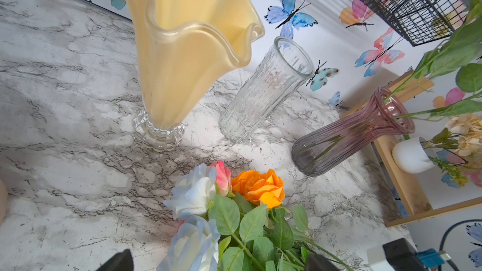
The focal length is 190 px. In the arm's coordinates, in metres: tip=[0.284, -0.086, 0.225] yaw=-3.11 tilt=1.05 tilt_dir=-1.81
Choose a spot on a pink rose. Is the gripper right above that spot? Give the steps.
Pink rose: at (224, 178)
Where the gripper would land: (168, 266)
Offset right in the picture ≈ 0.060 m
Offset up in the picture ≈ 0.097 m
Picture right, in the arm's axes = (cos(yaw), sin(yaw)) = (cos(-3.11), sin(-3.11)) = (-1.000, -0.032)
Picture up, in the arm's axes = (-sin(yaw), cos(yaw)) = (0.032, -1.000)
Move = offset right · picture right + offset up · picture up = 0.060 · (-1.000, -0.032) + 0.097 · (0.032, -1.000) = (-0.057, -0.099) m
Target = tip + move = (0.284, -0.086) + (-0.057, -0.099) = (0.227, -0.185) m
Distance to move = √((-0.057)² + (-0.099)²) = 0.114 m
Lined up (within 0.02 m)? 0.114 ≥ 0.02, so no
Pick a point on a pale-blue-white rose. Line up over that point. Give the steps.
Pale-blue-white rose: at (188, 267)
Where the gripper would land: (168, 266)
Offset right in the picture ≈ 0.015 m
Offset up in the picture ≈ 0.000 m
Picture right, in the arm's axes = (cos(yaw), sin(yaw)) = (cos(-3.11), sin(-3.11)) = (-1.000, -0.032)
Picture up, in the arm's axes = (-sin(yaw), cos(yaw)) = (0.032, -1.000)
Move = offset right · picture right + offset up · picture up = 0.015 · (-1.000, -0.032) + 0.000 · (0.032, -1.000) = (-0.015, 0.000) m
Target = tip + move = (0.284, -0.086) + (-0.015, 0.000) = (0.269, -0.086) m
Distance to move = √((-0.015)² + 0.000²) = 0.015 m
Lined up to begin with (within 0.02 m)? 0.015 < 0.02, so yes
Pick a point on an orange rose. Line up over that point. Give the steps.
Orange rose: at (259, 187)
Where the gripper would land: (168, 266)
Offset right in the picture ≈ 0.127 m
Offset up in the picture ≈ 0.101 m
Picture right, in the arm's axes = (cos(yaw), sin(yaw)) = (cos(-3.11), sin(-3.11)) = (-1.000, -0.032)
Picture up, in the arm's axes = (-sin(yaw), cos(yaw)) = (0.032, -1.000)
Move = offset right · picture right + offset up · picture up = 0.127 · (-1.000, -0.032) + 0.101 · (0.032, -1.000) = (-0.124, -0.105) m
Target = tip + move = (0.284, -0.086) + (-0.124, -0.105) = (0.160, -0.191) m
Distance to move = √((-0.124)² + (-0.105)²) = 0.162 m
Lined up to begin with (within 0.02 m)? 0.162 ≥ 0.02, so no
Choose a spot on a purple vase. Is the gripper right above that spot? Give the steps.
Purple vase: at (323, 148)
Where the gripper would land: (168, 266)
Offset right in the picture ≈ 0.312 m
Offset up in the picture ≈ 0.215 m
Picture right, in the arm's axes = (cos(yaw), sin(yaw)) = (cos(-3.11), sin(-3.11)) = (-1.000, -0.032)
Picture up, in the arm's axes = (-sin(yaw), cos(yaw)) = (0.032, -1.000)
Move = offset right · picture right + offset up · picture up = 0.312 · (-1.000, -0.032) + 0.215 · (0.032, -1.000) = (-0.305, -0.225) m
Target = tip + move = (0.284, -0.086) + (-0.305, -0.225) = (-0.021, -0.311) m
Distance to move = √((-0.305)² + (-0.225)²) = 0.379 m
Lined up (within 0.02 m)? 0.379 ≥ 0.02, so no
